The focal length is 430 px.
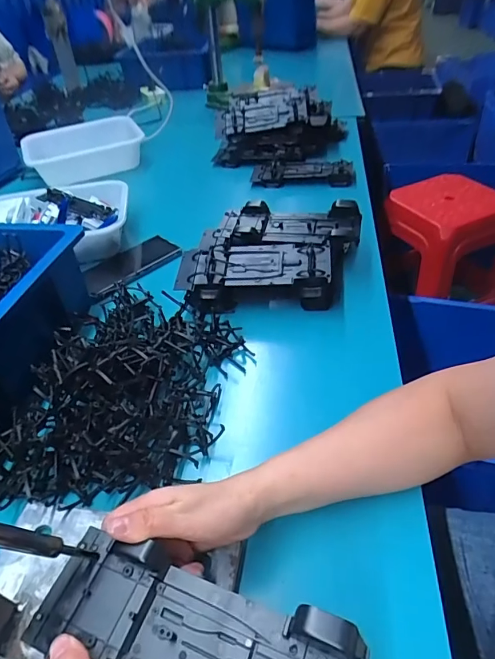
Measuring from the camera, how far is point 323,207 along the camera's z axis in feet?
2.712

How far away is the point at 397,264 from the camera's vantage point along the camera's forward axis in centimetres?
152.3

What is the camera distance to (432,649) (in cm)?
29.9

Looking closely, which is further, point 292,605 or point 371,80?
point 371,80

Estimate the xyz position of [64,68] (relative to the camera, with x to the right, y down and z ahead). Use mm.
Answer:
(-580, -831, 1378)

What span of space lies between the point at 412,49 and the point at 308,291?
1604 millimetres

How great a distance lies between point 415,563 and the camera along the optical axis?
13.03 inches

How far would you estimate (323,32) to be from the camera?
4.034 ft

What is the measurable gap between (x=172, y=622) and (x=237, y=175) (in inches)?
30.17

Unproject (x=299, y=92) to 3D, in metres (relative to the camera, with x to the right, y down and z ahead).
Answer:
(0.103, -0.473, 0.867)

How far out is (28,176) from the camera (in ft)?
2.920

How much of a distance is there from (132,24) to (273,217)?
148.8 cm

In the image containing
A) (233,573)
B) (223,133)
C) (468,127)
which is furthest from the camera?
(468,127)

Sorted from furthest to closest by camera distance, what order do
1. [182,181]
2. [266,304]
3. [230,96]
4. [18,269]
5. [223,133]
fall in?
1. [230,96]
2. [182,181]
3. [223,133]
4. [266,304]
5. [18,269]

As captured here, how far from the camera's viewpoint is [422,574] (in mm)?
326

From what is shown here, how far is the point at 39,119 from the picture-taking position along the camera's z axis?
1.094 meters

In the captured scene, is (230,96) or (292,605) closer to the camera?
(292,605)

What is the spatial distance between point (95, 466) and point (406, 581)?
0.274 metres

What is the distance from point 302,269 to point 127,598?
0.369 m

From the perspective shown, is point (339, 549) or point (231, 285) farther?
point (231, 285)

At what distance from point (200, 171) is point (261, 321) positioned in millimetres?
468

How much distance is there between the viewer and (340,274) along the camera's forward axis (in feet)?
1.847

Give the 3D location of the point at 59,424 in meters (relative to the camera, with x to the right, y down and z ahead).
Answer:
(-0.176, 0.089, 0.405)
